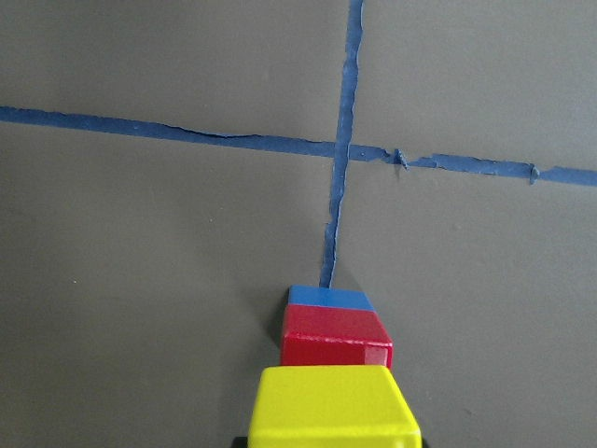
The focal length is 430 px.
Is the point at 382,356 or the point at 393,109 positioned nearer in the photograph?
the point at 382,356

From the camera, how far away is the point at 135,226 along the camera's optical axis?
0.285 m

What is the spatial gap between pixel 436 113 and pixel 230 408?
0.238 m

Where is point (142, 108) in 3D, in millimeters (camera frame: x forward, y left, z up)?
(278, 100, 76)

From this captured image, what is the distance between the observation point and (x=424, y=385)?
0.292 metres

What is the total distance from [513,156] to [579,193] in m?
0.050

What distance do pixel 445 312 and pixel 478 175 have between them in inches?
3.64

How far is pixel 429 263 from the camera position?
0.286m

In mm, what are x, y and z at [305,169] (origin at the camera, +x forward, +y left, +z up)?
(281, -4, 37)

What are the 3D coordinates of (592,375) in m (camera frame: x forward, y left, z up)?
(0.291, -0.199, -0.101)

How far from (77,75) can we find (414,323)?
27.2 centimetres

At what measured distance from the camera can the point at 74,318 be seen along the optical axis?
0.952ft

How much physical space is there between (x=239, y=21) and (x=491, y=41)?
159 millimetres

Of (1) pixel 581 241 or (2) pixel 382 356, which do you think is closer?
(2) pixel 382 356

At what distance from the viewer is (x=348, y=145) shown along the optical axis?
0.279 m

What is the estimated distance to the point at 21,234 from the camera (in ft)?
0.936

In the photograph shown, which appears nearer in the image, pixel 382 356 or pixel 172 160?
pixel 382 356

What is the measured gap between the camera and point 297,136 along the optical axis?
279mm

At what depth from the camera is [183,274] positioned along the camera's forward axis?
28.7 centimetres

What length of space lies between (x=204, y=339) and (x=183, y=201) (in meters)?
0.093

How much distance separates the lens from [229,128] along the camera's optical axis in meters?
0.279
